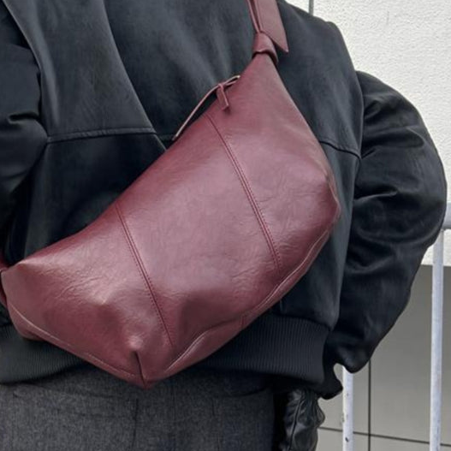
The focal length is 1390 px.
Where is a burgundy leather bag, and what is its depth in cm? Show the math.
Pixel: (188, 231)
Edge pixels: (75, 354), (298, 111)
Apparent size = sqrt((298 - 75)^2 + (354 - 111)^2) = 330 px
True size ≈ 35.6 cm
Distance from the camera = focal length * true size / apparent size = 1390 * 35.6 / 330 = 150.0 cm
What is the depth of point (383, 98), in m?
1.801
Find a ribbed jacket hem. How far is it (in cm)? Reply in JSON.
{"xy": [237, 354], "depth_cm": 162.4}
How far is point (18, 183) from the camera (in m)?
1.552
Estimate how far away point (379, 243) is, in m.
1.758
